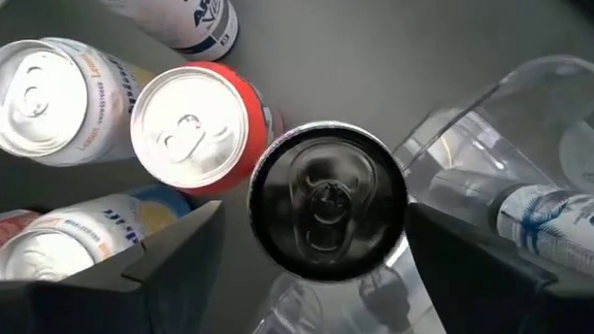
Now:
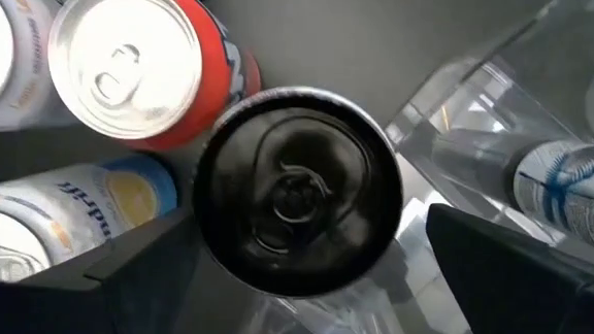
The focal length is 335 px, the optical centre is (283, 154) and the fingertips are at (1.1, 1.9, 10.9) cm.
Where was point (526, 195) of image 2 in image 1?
[507, 231]
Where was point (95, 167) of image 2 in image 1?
[129, 197]
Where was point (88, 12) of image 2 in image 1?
[159, 91]
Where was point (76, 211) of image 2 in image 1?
[118, 234]
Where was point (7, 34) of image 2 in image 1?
[83, 94]
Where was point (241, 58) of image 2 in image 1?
[272, 114]
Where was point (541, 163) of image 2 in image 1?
[519, 204]
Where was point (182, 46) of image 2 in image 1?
[231, 114]
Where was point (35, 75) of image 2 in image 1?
[99, 125]
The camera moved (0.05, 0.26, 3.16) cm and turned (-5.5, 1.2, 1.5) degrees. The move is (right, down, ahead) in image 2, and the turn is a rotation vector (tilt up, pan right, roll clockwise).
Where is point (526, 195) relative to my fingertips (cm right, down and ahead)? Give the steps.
In image 1: (507, 231)
Lens distortion: small
Corrected for the turn = (507, 231) rotated by (5.5, -1.2, -1.5) degrees = (495, 191)
Parallax in x = 495 − 526 = -31 px
Pixels from centre = 495 − 283 = 212 px
Depth = (focal length × move right − pixels from centre × move ahead) ÷ parallax = (335 × 0.05 − 212 × 3.16) ÷ (-31) = (16.75 − 669.92) ÷ (-31) = -653.17 ÷ (-31) = 21.1 cm
Right of the camera ≈ 15.5 cm
Down from the camera ≈ 2.6 cm
Offset = (right, down, depth) − fingertips = (15.5, 2.6, 21.1) − (1.1, 1.9, 10.9) = (14.4, 0.7, 10.2) cm
Between the fingers? no
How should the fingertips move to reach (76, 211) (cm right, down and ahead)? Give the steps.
In image 1: (118, 234)
Lens distortion: small
Corrected for the turn = (118, 234) rotated by (5.5, -1.2, -1.5) degrees = (114, 206)
Parallax in x = 114 − 76 = 38 px
Pixels from centre = 114 − 283 = -169 px
Depth = (focal length × move right − pixels from centre × move ahead) ÷ parallax = (335 × 0.05 − (-169) × 3.16) ÷ 38 = (16.75 − (-534.04)) ÷ 38 = 550.79 ÷ 38 = 14.5 cm
Right of the camera = (x − centre x) × depth ÷ focal length = (76 − 283) × 14.5 ÷ 335 = -9.0 cm
Down from the camera = (y − centre y) × depth ÷ focal length = (211 − 154) × 14.5 ÷ 335 = 2.5 cm
Offset = (right, down, depth) − fingertips = (-9.0, 2.5, 14.5) − (1.1, 1.9, 10.9) = (-10.1, 0.6, 3.6) cm
Between the fingers? no
